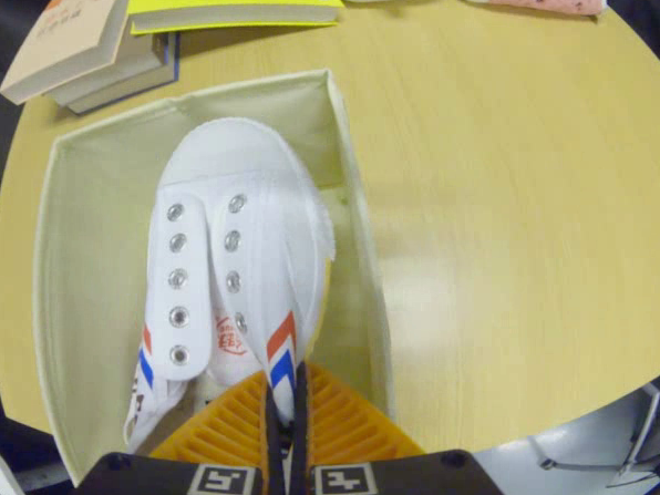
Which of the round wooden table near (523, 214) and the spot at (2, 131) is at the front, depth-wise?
The round wooden table near (523, 214) is closer to the camera.
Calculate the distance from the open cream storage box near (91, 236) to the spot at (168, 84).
approx 28.6 cm
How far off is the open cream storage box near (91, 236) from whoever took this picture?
Somewhere near 20.8 cm.
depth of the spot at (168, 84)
It's 37.4 cm away.
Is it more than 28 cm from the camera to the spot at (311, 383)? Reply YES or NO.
NO
